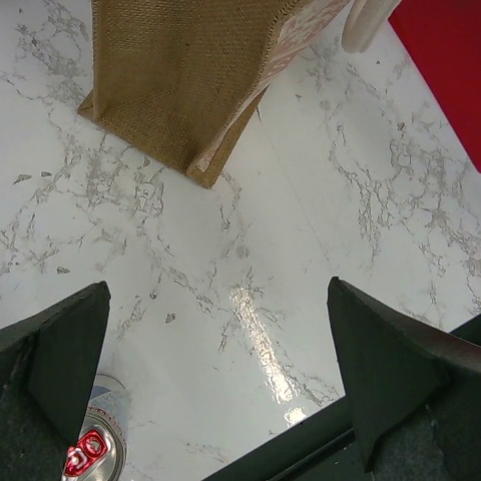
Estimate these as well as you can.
[request] How much farther forward along the gripper's pointing direction is the canvas bag at [185, 69] than the fingertips?
[A] 20.4cm [B] 11.2cm [C] 6.2cm
[reply] A
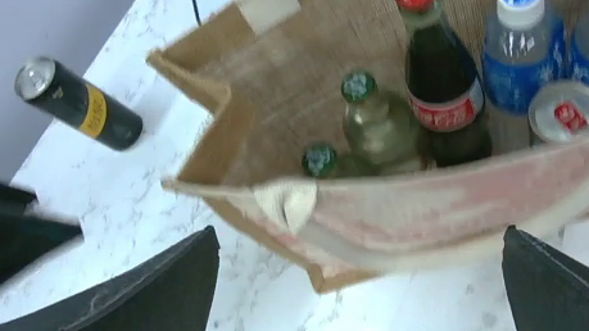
[request] How much farther forward along the gripper's pointing direction is the green-capped bottle at [381, 126] than the fingertips?
[A] 36.8cm [B] 21.1cm [C] 12.0cm
[reply] B
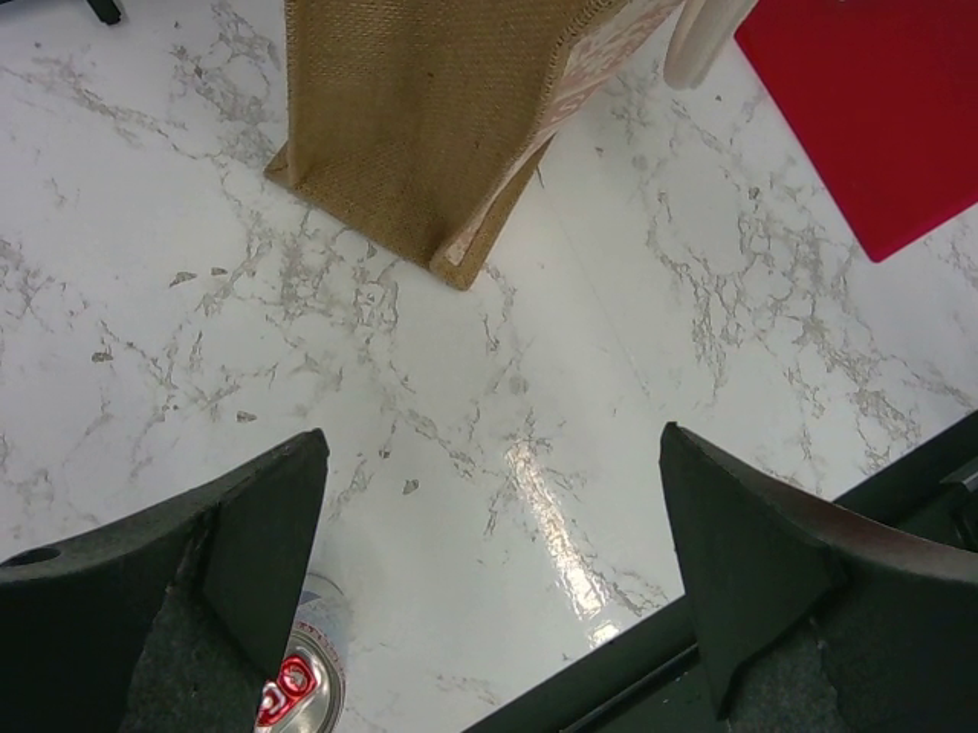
[request] How much farther forward along the gripper's pointing direction is the canvas bag at [430, 106] than the fingertips?
[A] 30.0cm [B] 20.0cm
[reply] B
